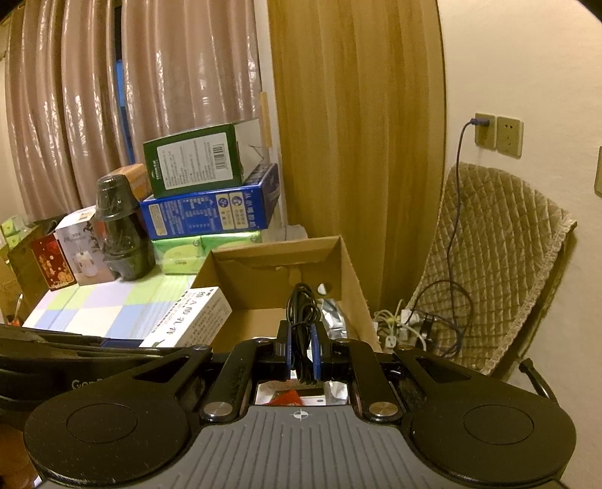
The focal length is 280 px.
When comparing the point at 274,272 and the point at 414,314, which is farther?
the point at 414,314

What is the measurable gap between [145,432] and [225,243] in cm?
52.5

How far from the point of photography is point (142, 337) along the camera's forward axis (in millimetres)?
438

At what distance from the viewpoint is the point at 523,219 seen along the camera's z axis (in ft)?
1.396

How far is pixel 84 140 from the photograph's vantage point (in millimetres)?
1154

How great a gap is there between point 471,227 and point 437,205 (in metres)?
0.235

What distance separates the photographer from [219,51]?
1.103 m

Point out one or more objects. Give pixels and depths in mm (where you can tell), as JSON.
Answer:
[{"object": "coiled black cable", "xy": [303, 312]}, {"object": "quilted chair", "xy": [497, 263], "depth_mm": 511}]

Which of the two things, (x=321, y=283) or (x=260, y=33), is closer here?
(x=321, y=283)

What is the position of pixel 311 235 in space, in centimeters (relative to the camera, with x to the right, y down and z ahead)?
(3.3, -7.1, 79.5)

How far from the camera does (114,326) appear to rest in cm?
46.4

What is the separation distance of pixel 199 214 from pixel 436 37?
796mm

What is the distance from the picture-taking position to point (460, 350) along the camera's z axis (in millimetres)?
633

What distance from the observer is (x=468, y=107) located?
565 mm

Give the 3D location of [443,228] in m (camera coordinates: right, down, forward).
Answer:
(0.396, -0.088, 0.702)

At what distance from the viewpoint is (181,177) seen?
496 mm

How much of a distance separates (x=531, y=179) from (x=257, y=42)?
1318 mm

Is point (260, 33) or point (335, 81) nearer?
point (335, 81)
